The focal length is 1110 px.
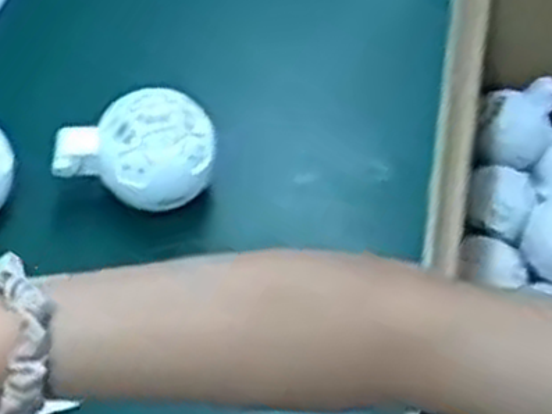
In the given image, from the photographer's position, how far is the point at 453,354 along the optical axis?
400 mm

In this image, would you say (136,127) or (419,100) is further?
(419,100)

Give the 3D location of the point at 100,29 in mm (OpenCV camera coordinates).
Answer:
(-120, -121, 749)

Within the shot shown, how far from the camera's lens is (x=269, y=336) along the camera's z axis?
403mm

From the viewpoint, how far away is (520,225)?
0.845m

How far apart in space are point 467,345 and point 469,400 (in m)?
0.020

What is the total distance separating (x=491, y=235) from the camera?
84.2 centimetres

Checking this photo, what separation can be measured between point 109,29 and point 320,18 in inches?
5.68

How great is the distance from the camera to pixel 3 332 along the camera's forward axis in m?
0.372

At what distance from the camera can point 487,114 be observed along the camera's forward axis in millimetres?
863

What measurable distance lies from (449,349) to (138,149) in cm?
22.6

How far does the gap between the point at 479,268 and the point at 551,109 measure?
0.137m

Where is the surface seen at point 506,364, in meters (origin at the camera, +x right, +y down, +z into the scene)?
(0.079, 0.054, 0.392)

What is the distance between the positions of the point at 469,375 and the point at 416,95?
0.380 m

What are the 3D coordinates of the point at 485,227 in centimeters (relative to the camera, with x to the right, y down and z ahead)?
(15.6, 1.4, 84.3)

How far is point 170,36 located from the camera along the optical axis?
74.3 cm

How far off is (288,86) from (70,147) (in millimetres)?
208

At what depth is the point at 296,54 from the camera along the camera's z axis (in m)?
0.741

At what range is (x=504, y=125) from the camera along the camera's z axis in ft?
2.848
